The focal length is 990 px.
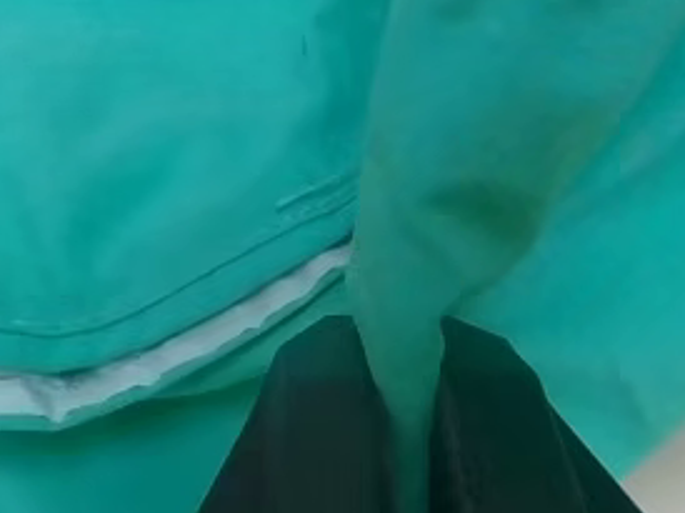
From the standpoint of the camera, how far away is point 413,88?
0.235 ft

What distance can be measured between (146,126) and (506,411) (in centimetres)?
7.3

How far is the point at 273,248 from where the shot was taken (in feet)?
0.37

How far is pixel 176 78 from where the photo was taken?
0.13 m

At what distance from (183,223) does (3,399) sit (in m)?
0.03

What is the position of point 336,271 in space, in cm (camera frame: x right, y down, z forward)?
(-0.1, 0.2, 11.1)

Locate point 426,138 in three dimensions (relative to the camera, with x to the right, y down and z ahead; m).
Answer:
(0.006, -0.008, 0.072)

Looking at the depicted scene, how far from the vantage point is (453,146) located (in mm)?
72

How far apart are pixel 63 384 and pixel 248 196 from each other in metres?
0.03

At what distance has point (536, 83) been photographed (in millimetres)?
73

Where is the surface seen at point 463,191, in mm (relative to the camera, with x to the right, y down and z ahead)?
(9, -5, 74)

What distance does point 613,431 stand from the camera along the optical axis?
11.9 centimetres

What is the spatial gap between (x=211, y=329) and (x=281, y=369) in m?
0.04

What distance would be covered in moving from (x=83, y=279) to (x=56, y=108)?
28mm

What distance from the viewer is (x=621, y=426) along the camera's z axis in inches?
4.68

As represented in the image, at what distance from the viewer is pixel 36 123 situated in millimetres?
131

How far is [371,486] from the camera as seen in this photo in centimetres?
6.8
